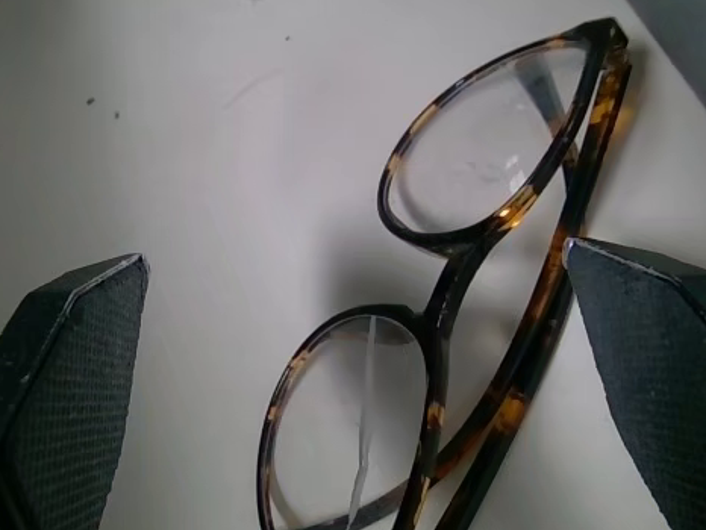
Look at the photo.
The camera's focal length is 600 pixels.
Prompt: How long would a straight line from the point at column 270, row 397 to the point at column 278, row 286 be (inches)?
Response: 1.0 inches

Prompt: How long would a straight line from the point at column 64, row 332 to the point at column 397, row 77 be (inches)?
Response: 4.5 inches

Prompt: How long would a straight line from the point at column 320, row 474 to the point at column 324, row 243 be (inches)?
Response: 2.0 inches

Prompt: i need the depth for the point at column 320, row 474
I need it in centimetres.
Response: 12.4 centimetres

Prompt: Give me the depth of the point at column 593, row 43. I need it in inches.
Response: 5.4 inches

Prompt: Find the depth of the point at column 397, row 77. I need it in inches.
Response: 6.1 inches

